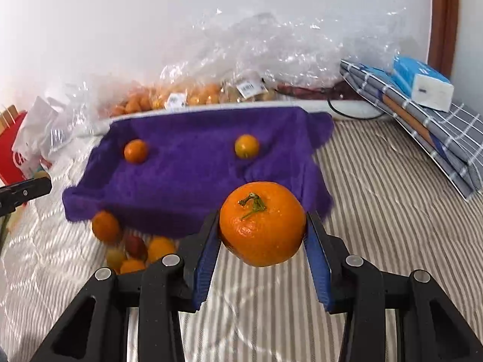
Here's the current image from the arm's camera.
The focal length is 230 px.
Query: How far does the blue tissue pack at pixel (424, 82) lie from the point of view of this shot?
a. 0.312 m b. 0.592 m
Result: a
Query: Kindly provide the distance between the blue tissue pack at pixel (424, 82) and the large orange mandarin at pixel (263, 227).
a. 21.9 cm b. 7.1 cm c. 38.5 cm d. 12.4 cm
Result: c
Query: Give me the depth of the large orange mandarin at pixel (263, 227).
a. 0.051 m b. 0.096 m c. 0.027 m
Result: b
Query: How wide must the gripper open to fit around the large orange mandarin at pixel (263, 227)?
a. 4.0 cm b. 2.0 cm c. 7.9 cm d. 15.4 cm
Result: a
